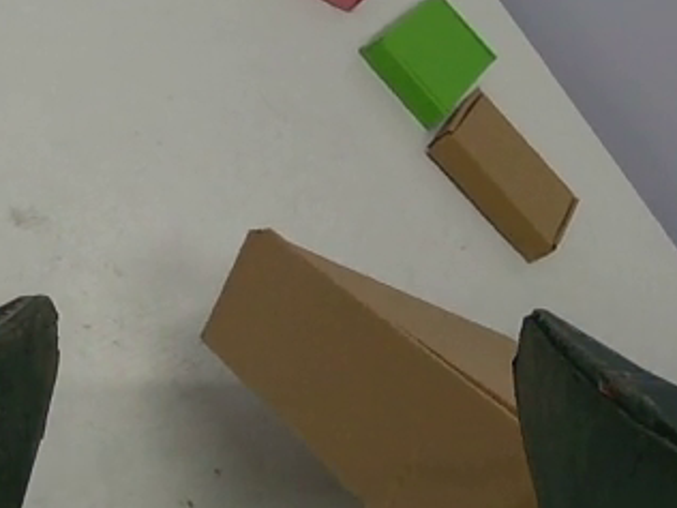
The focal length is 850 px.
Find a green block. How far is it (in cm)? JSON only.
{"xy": [427, 56], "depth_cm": 70.6}
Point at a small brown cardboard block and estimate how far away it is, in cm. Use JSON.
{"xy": [478, 146], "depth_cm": 68.2}
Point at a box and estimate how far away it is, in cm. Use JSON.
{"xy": [393, 386], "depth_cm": 30.1}
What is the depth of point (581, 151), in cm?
84.2
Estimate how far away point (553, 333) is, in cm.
12.6
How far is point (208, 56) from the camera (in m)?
0.586
